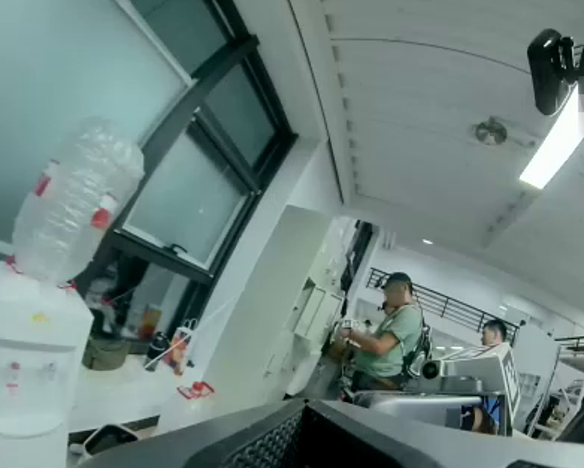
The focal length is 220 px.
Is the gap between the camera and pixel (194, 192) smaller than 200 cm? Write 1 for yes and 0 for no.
1
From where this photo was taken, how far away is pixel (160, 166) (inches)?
About 48.7 in.
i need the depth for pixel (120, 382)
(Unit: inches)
33.1 in.
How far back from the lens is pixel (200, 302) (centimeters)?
Approximately 166.3 cm.
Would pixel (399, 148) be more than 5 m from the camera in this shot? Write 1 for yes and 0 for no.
0
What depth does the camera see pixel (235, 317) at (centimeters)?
About 153.7 cm.
